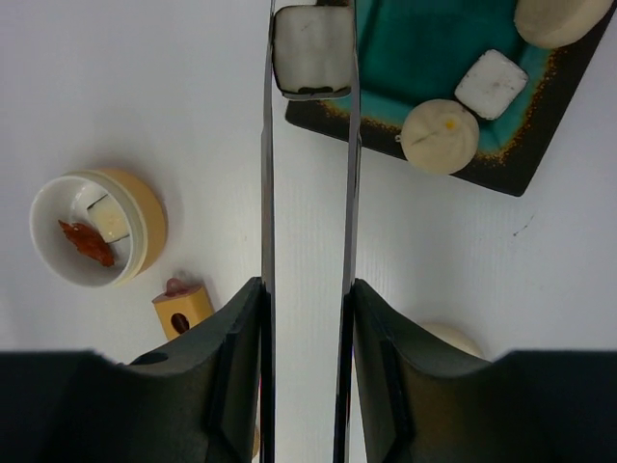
The white block @ (489, 87) is at a depth of 27.7 centimetres.
The estimated width of the white block @ (489, 87) is 3.8 centimetres.
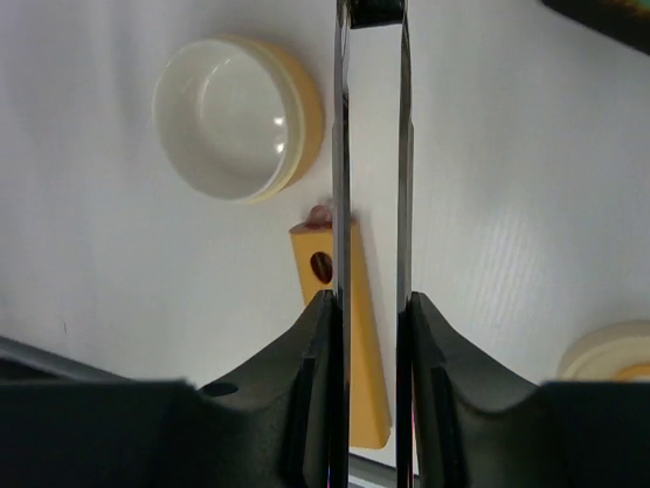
The bowl @ (237, 107) is at a depth of 36.2 centimetres.
The estimated width of the bowl @ (237, 107) is 12.1 centimetres.
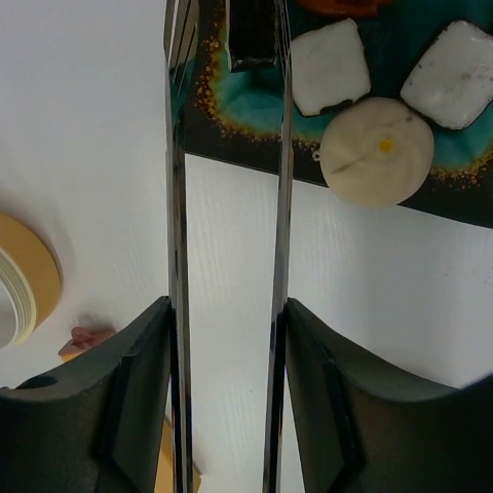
The food @ (377, 144) is at a depth of 19.7 centimetres.
The estimated width of the food @ (377, 144) is 5.6 centimetres.
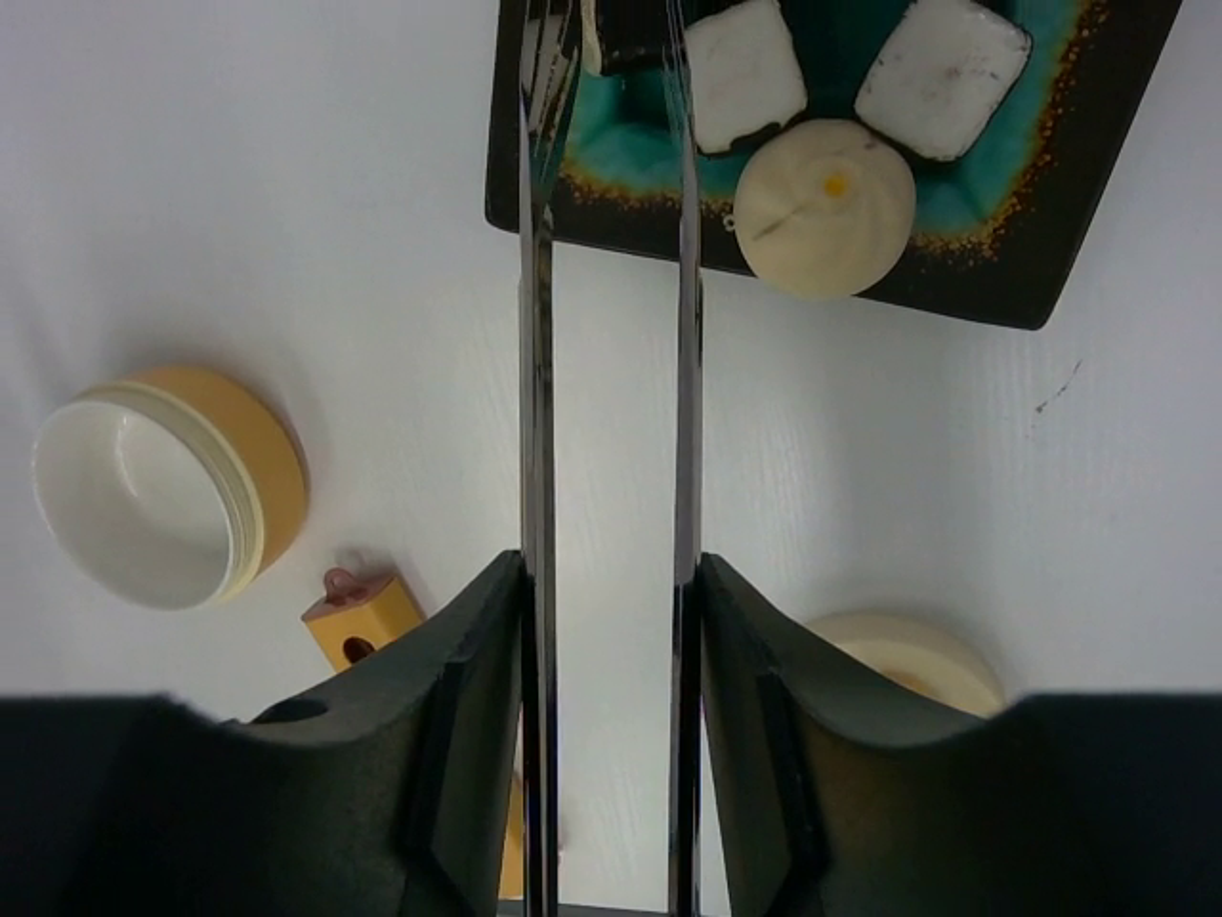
The food @ (825, 201) is at a depth of 23.0 centimetres.
The estimated width of the cream-yellow bowl @ (167, 472) is 12.2 centimetres.
